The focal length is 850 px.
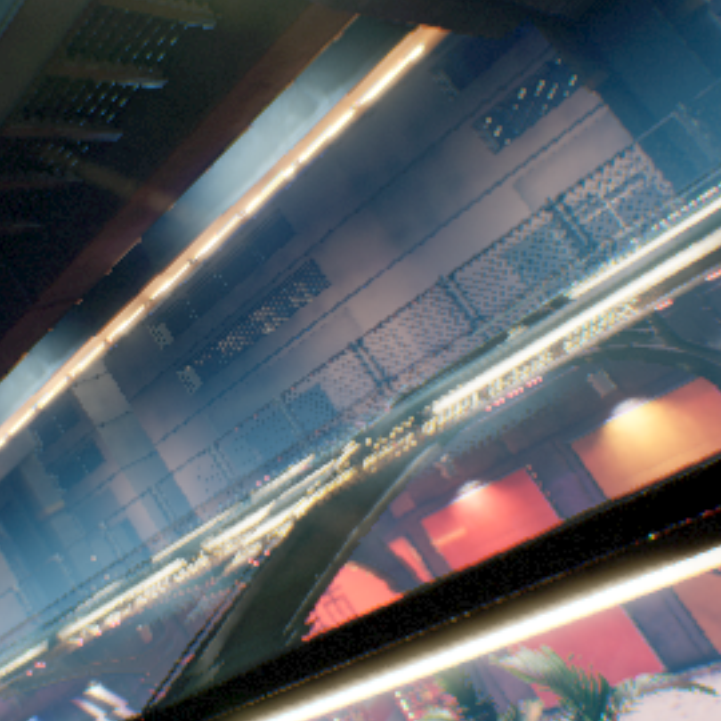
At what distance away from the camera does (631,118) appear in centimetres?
2378

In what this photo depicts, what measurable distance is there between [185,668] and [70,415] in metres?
51.8

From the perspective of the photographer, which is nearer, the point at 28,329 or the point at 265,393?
the point at 28,329

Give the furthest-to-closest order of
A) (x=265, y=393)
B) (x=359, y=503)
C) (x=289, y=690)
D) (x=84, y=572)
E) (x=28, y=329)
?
(x=265, y=393) → (x=84, y=572) → (x=28, y=329) → (x=359, y=503) → (x=289, y=690)

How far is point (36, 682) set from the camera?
17.7 m

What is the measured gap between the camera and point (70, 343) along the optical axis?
92.2ft

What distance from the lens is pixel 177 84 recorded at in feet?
57.3

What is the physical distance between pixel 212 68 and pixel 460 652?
53.6 feet

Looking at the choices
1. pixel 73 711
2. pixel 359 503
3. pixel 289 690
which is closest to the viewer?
pixel 289 690

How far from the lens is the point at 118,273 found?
26.4m

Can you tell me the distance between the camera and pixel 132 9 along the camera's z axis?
48.2 feet

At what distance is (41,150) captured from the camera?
57.8 feet

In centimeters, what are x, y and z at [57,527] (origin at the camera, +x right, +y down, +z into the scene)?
(-1430, 777, 3834)

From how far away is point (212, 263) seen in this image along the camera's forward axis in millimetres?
44168

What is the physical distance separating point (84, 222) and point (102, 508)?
1451 inches

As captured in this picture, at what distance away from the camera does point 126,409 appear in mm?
53086

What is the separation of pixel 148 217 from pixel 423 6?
8066 millimetres

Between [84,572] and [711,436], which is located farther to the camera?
[84,572]

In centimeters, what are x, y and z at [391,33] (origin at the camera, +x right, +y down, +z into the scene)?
(59, -798, 2089)

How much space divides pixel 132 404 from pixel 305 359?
485 inches

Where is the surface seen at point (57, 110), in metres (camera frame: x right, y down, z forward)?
(-6.33, -5.19, 16.70)

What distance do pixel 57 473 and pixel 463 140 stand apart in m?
33.9

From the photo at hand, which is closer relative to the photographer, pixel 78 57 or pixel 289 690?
pixel 289 690
